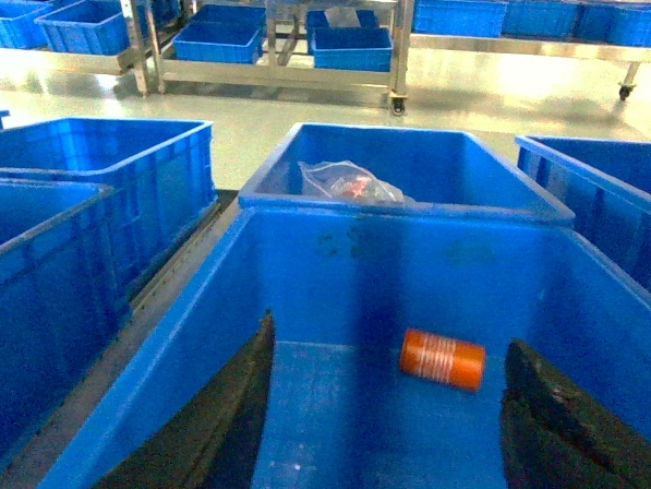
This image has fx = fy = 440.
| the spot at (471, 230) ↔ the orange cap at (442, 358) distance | 12.4 centimeters |
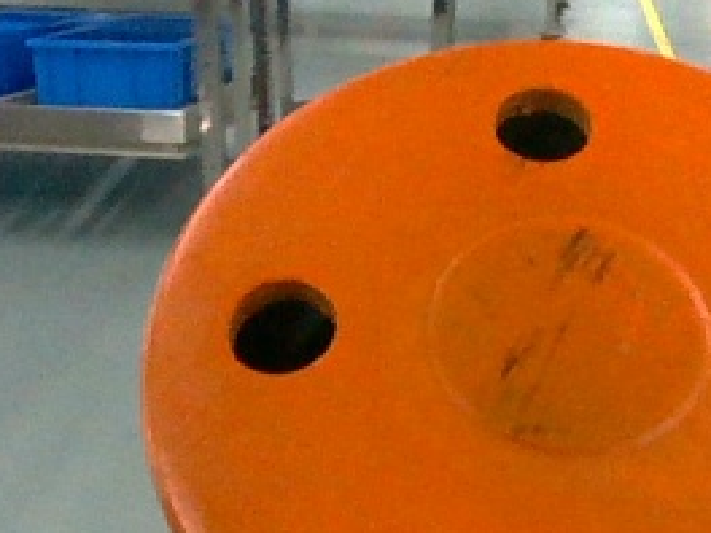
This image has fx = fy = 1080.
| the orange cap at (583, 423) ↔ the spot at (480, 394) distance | 0.6 centimeters |
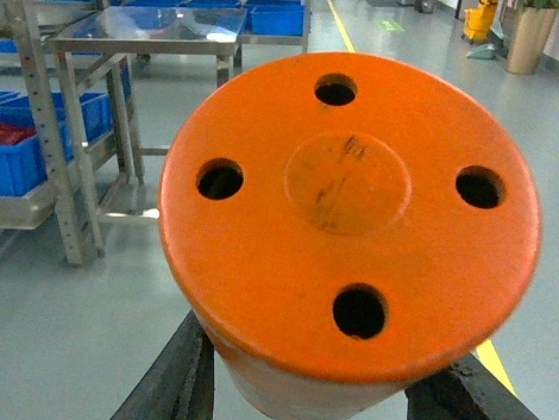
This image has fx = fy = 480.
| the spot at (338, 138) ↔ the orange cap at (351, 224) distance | 1.2 centimeters |
